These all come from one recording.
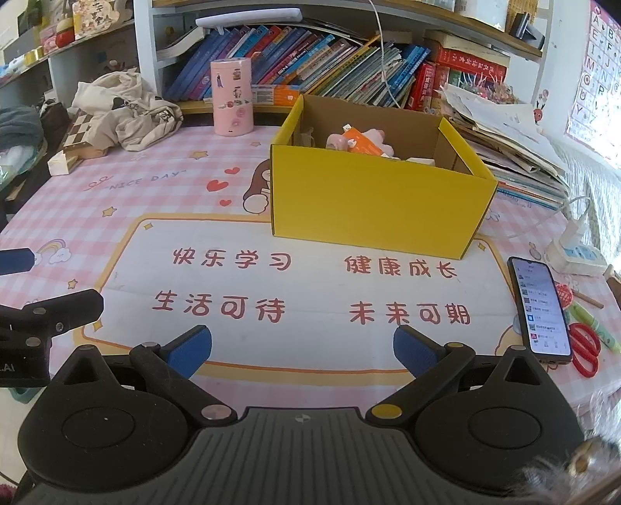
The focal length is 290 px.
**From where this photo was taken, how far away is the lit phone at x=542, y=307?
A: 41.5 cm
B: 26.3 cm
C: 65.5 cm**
B

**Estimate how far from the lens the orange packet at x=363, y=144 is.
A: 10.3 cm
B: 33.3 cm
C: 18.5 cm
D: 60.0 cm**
B

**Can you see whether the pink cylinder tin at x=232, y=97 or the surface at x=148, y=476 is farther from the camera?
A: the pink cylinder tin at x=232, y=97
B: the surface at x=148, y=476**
A

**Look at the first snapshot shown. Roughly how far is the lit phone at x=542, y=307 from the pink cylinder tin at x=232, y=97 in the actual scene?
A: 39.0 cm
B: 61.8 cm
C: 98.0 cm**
B

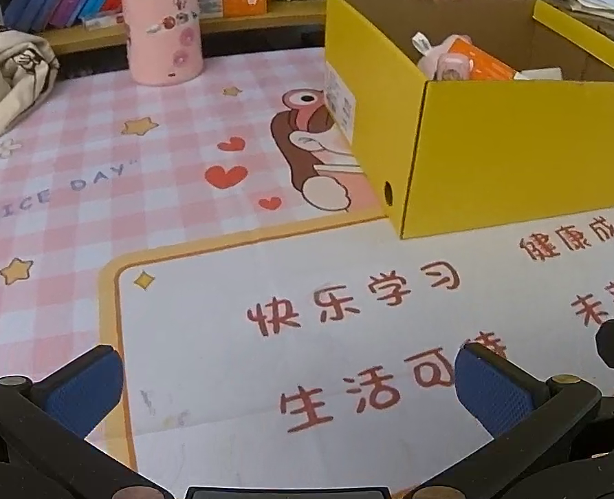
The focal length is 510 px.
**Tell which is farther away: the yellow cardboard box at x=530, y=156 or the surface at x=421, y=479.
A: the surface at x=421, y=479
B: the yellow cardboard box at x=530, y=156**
B

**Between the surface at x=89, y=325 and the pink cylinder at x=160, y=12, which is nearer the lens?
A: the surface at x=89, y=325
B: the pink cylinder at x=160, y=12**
A

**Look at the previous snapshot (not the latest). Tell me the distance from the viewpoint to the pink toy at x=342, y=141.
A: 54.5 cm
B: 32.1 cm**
B

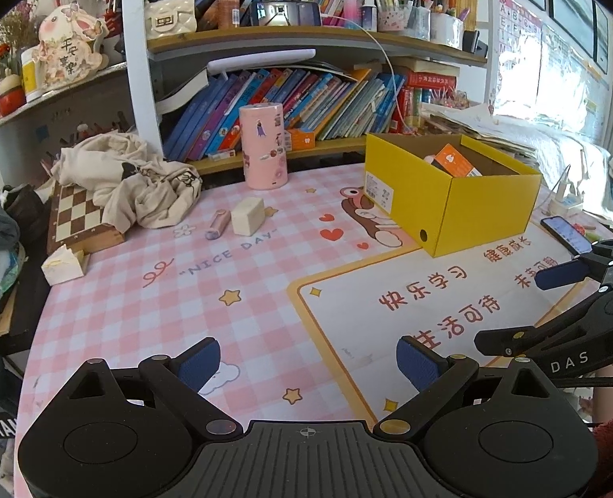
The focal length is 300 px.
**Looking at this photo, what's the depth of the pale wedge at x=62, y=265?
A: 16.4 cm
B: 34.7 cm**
B

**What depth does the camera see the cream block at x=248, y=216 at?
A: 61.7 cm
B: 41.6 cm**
B

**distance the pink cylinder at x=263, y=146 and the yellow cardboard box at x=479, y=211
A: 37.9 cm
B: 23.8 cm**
A

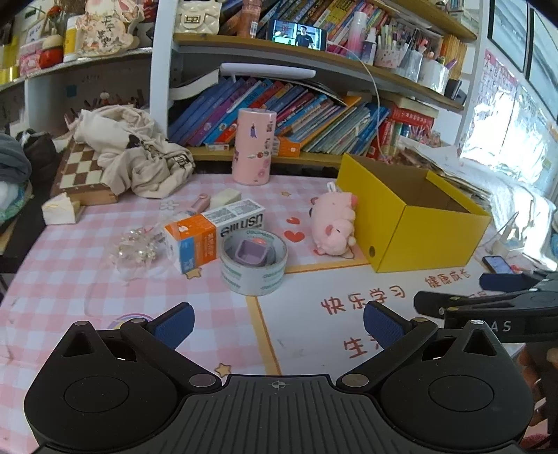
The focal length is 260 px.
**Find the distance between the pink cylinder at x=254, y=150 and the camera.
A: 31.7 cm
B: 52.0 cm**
B

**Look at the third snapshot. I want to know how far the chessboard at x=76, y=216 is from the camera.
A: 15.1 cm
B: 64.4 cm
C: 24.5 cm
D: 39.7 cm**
D

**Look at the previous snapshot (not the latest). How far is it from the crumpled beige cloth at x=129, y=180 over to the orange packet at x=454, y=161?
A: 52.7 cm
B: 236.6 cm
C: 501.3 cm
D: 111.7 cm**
A

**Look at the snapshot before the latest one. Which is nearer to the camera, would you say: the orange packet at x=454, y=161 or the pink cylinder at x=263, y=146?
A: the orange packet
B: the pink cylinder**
A

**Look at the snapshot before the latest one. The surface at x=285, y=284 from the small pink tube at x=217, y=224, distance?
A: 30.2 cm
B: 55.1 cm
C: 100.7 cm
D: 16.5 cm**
D

